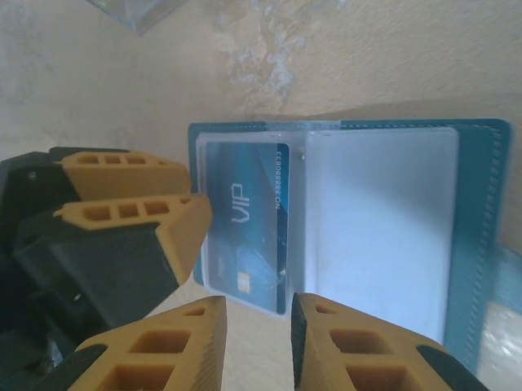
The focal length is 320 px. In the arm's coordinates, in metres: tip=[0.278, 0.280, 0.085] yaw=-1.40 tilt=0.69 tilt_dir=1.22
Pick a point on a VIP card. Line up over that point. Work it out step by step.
VIP card: pixel (243, 215)
Where the gripper would land: (344, 252)
Error right in the picture ~ -0.052 m
Error up in the picture ~ 0.012 m
Picture right, in the arm's axes = (cos(yaw), sin(yaw)) = (cos(-1.40), sin(-1.40)) = (0.170, -0.985)
Picture up, in the arm's axes = (-sin(yaw), cos(yaw)) = (0.985, 0.170)
Move = error right * picture right + error up * picture up = -0.052 * (0.170, -0.985) + 0.012 * (0.985, 0.170) = (0.003, 0.053) m
Target = tip + move = (0.278, 0.280) + (0.003, 0.053) = (0.281, 0.333) m
Length of the move = sqrt(0.003**2 + 0.053**2) = 0.053 m
Lined up before the move (within 0.02 m)? 0.053 >= 0.02, so no
